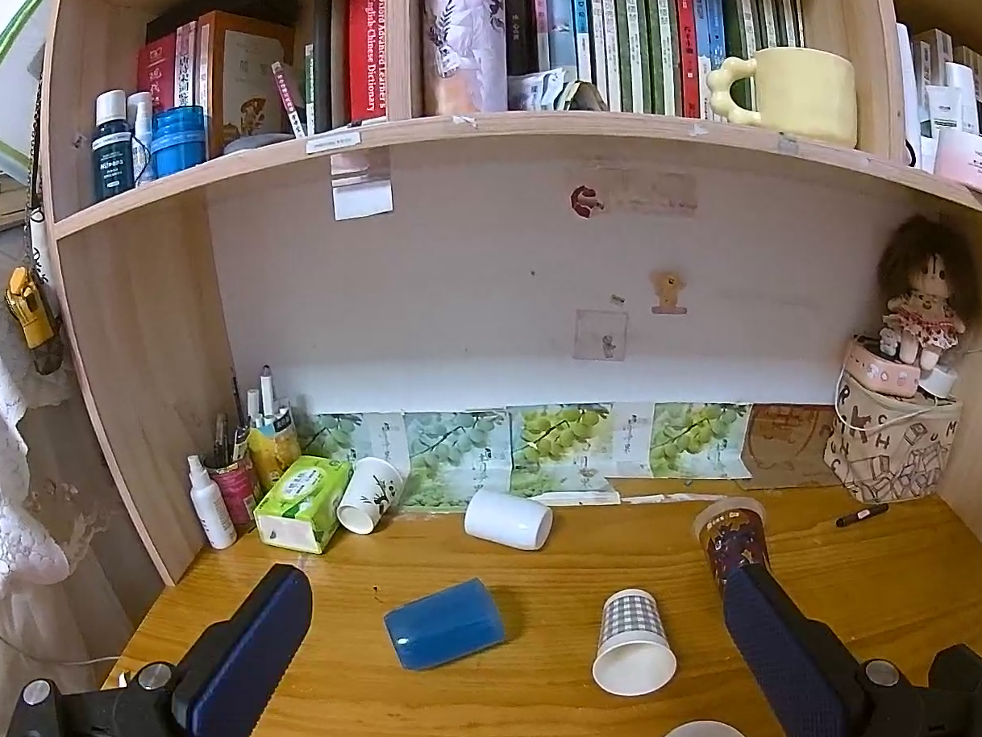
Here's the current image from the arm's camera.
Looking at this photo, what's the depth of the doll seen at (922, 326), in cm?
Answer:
51.3 centimetres
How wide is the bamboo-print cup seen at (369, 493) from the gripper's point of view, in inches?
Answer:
2.5 inches
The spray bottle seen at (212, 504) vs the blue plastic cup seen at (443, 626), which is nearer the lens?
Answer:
the blue plastic cup
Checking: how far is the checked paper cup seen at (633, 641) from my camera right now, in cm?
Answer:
37.0 centimetres
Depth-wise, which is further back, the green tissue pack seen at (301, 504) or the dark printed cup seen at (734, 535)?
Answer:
the green tissue pack
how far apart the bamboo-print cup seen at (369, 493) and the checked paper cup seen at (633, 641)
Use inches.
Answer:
14.9 inches
